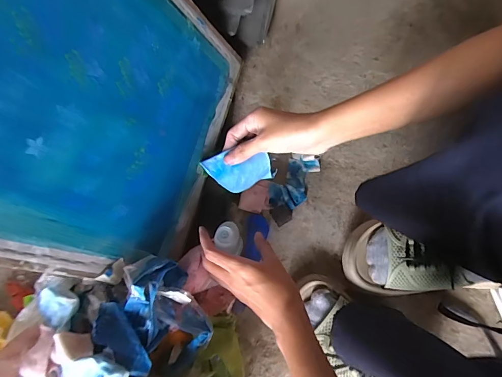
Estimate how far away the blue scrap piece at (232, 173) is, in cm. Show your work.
Endpoints: (200, 165), (271, 165)
Physical size ≈ 8.5 cm
Size in the image = 271 − 200 = 71 px
Focal length ≈ 360 px
Distance from the camera = focal length × physical size / size in the image = 360 × 8.5 / 71 = 43.1 cm
